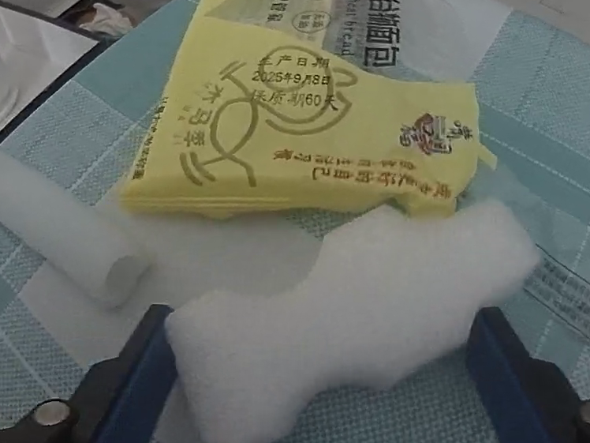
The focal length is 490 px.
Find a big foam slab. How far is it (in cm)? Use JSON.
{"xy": [391, 293], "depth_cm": 11.1}
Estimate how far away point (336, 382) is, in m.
0.107
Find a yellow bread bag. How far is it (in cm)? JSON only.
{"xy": [264, 118], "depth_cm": 14.3}
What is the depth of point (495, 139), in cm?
15.4
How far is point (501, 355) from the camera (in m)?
0.091
